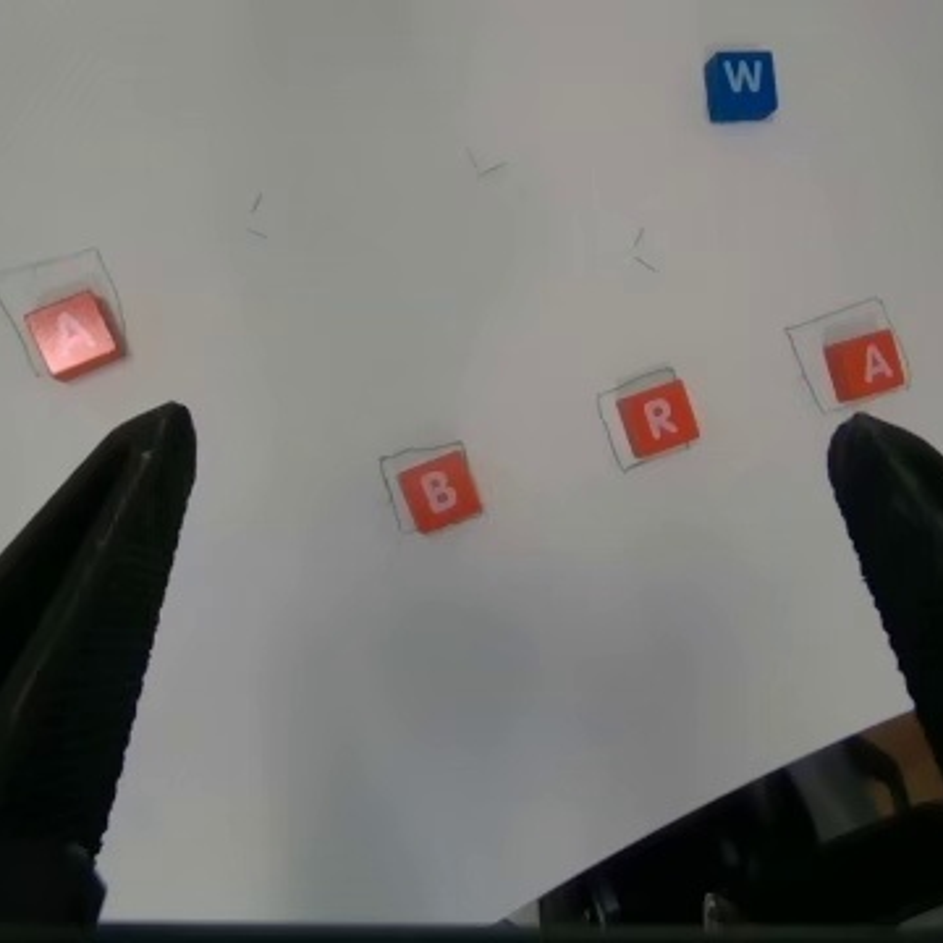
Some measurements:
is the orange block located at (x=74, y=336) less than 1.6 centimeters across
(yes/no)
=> no
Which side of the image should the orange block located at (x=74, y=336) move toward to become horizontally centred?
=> right
